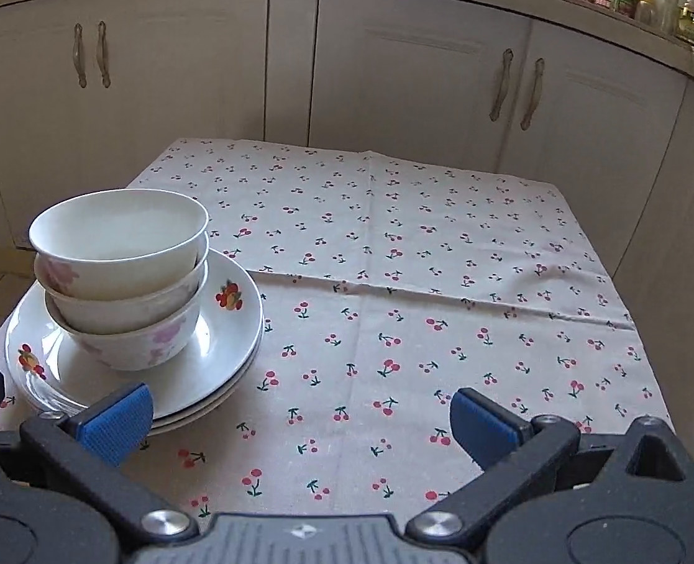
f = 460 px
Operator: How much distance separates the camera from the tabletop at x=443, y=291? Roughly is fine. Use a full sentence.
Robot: The range from the camera to the tabletop at x=443, y=291 is 407 millimetres.
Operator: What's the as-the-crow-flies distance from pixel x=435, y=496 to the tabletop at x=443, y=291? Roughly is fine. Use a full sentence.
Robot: The segment joining pixel x=435, y=496 and the tabletop at x=443, y=291 has a length of 199 millimetres.
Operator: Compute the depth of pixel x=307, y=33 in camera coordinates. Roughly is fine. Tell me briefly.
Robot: Pixel x=307, y=33 appears at a camera distance of 736 millimetres.
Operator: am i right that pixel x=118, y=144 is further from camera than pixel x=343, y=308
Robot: Yes
